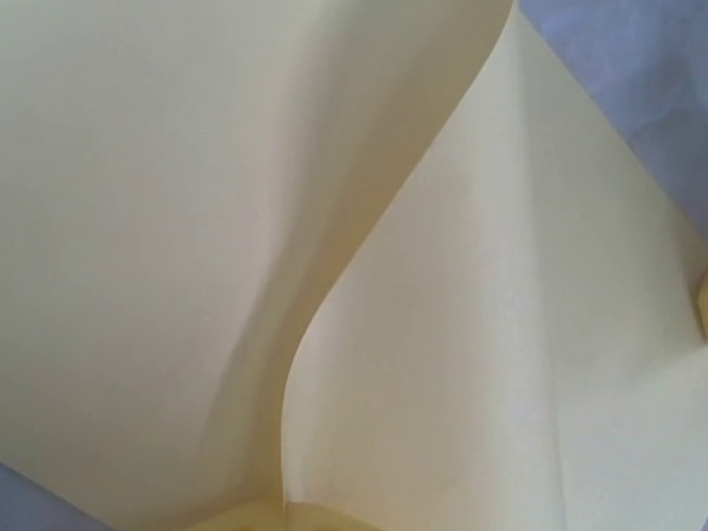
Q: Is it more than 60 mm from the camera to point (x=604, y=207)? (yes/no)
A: Yes.
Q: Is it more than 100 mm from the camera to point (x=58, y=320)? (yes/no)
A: No.
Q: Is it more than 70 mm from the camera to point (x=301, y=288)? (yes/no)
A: Yes.
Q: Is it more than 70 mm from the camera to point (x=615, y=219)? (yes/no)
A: Yes.
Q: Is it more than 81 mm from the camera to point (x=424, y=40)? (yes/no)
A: Yes.
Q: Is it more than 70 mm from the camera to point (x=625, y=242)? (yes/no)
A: Yes.
